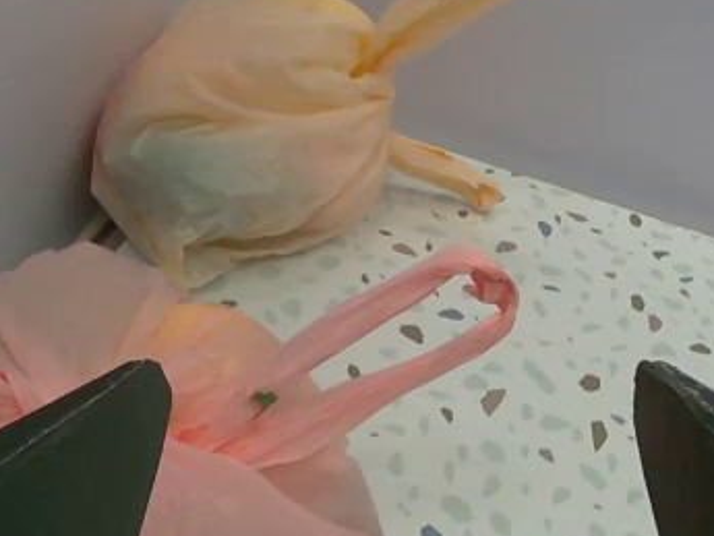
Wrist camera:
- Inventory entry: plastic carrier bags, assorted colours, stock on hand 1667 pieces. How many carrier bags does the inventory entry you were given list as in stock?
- 1667 pieces
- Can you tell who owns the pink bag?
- No, I can't tell from the photo.
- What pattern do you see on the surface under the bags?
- It is white with scattered grey, brown and blue chips, like terrazzo.
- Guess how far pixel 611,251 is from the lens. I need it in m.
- About 0.682 m
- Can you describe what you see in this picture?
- Two filled, thin plastic bags, one pink and one pale orange-yellow, sit on a speckled white surface against plain grey walls, with my dark gripper fingers at the lower edges.
